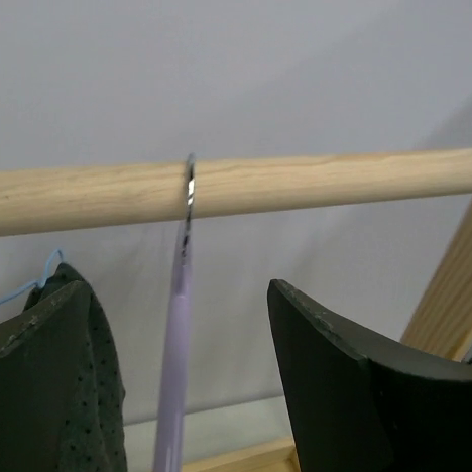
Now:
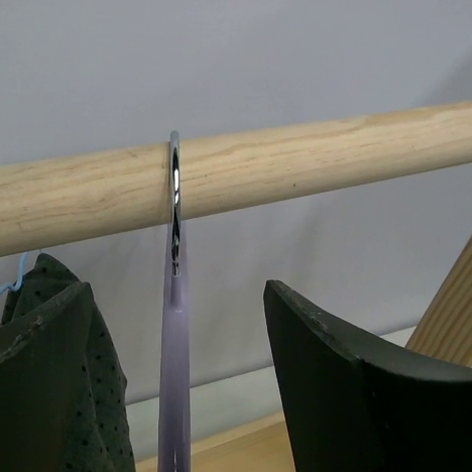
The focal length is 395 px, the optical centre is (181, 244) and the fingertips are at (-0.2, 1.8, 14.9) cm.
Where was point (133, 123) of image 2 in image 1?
[154, 154]
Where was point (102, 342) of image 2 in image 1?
[107, 348]
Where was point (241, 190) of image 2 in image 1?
[238, 198]
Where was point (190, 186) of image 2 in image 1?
[201, 191]
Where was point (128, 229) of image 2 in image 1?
[152, 219]
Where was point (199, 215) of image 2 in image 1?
[207, 215]
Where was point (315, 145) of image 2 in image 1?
[296, 171]
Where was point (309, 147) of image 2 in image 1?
[291, 172]
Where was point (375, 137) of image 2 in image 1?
[341, 169]
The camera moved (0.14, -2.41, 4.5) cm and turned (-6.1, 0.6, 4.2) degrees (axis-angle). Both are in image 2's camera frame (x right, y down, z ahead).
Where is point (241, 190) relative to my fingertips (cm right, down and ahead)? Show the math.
Match in image 1: (238, 198)
Lens distortion: small
Without the rotation = (238, 198) rotated by (6.1, -0.6, -4.2) degrees = (230, 151)
Disparity in y = 151 - 190 = -39 px
Pixels from centre = 151 - 244 = -93 px
Depth = (focal length * move down - pixels from centre * move ahead) / disparity = (395 * (-2.41) - (-93) * 4.5) / (-39) = (-951.95 - (-418.5)) / (-39) = -533.45 / (-39) = 13.7 cm
Right of the camera = (x - centre x) * depth / focal length = (241 - 181) * 13.7 / 395 = 2.1 cm
Down from the camera = (y - centre y) * depth / focal length = (190 - 244) * 13.7 / 395 = -1.9 cm
Offset = (right, down, depth) - fingertips = (2.1, -1.9, 13.7) - (-0.2, 1.8, 14.9) = (2.3, -3.7, -1.2) cm
Between the fingers? no
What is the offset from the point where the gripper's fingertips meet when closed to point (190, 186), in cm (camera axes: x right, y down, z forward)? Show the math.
Match in image 1: (201, 191)
Lens distortion: small
Without the rotation = (201, 191) rotated by (6.1, -0.6, -4.2) degrees = (192, 146)
Disparity in y = 146 - 186 = -40 px
Pixels from centre = 146 - 244 = -98 px
Depth = (focal length * move down - pixels from centre * move ahead) / disparity = (395 * (-2.41) - (-98) * 4.5) / (-40) = (-951.95 - (-441)) / (-40) = -510.95 / (-40) = 12.8 cm
Right of the camera = (x - centre x) * depth / focal length = (190 - 181) * 12.8 / 395 = 0.3 cm
Down from the camera = (y - centre y) * depth / focal length = (186 - 244) * 12.8 / 395 = -1.9 cm
Offset = (right, down, depth) - fingertips = (0.3, -1.9, 12.8) - (-0.2, 1.8, 14.9) = (0.5, -3.7, -2.1) cm
Between the fingers? no
